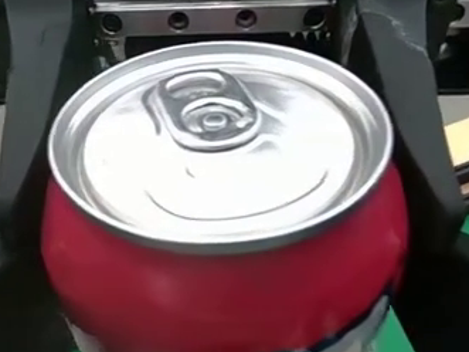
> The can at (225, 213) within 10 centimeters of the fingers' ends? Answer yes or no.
Yes.
